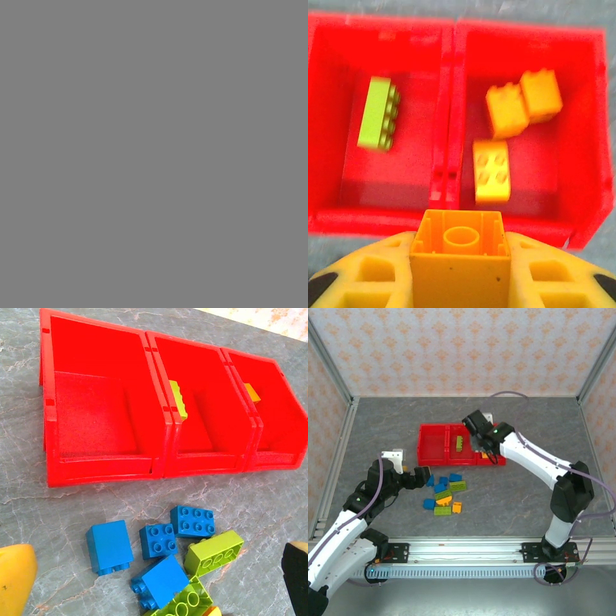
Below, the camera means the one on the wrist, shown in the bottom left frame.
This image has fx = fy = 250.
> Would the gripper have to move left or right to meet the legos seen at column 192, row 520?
right
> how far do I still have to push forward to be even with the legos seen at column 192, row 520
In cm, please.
about 16.0 cm
